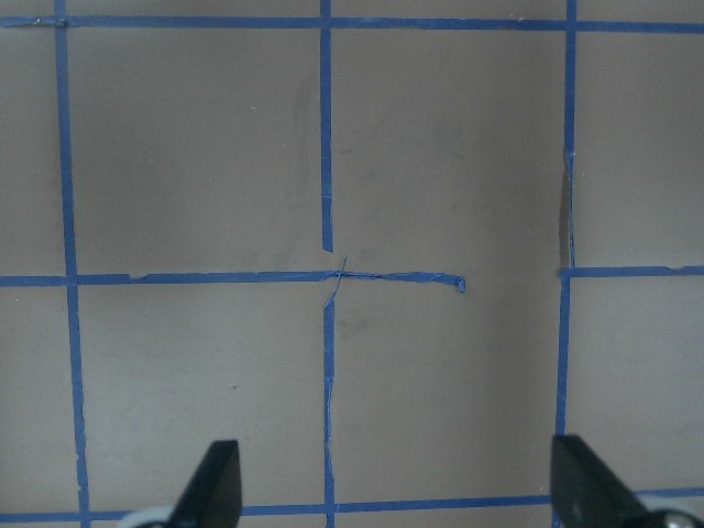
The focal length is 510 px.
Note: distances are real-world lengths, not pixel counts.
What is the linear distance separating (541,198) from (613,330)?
15.7cm

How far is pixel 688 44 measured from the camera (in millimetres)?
503

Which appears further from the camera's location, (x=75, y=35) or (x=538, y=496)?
(x=538, y=496)

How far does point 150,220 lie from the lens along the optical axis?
49.0 cm

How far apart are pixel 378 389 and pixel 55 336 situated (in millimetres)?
321

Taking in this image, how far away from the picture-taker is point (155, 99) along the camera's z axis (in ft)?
1.57

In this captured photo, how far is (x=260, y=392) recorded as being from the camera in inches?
20.15

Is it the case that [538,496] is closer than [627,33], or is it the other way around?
[627,33]

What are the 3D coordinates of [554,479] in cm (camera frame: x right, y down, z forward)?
(5.6, 6.0, 14.3)

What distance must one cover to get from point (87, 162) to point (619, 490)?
0.50m

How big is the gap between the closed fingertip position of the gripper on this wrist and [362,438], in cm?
38.1

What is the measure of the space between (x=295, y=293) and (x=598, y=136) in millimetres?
339

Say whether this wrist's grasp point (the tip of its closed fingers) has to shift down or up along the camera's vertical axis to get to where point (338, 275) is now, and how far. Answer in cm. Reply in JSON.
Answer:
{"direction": "up", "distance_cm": 4.8}

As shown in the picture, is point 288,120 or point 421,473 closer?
point 288,120

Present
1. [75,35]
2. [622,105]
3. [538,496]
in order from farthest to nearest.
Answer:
1. [538,496]
2. [622,105]
3. [75,35]

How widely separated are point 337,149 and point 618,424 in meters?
0.41

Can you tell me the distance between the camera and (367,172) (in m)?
0.50

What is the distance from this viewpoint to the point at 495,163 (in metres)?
0.50

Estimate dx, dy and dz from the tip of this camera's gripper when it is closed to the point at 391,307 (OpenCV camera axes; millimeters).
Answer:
(25, -16, 351)

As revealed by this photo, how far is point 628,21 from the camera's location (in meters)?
0.50

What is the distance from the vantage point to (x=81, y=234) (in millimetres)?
488

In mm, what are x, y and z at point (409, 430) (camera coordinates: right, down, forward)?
(58, 169, 524)

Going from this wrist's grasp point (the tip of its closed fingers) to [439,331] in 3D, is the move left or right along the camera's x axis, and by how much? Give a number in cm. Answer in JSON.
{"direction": "right", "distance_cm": 7.4}

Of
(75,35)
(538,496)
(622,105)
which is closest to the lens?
(75,35)

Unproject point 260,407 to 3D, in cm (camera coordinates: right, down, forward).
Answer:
(-9.4, 14.2, 51.3)

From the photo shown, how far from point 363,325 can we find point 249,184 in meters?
0.18

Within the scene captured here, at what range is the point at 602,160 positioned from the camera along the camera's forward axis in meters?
0.51
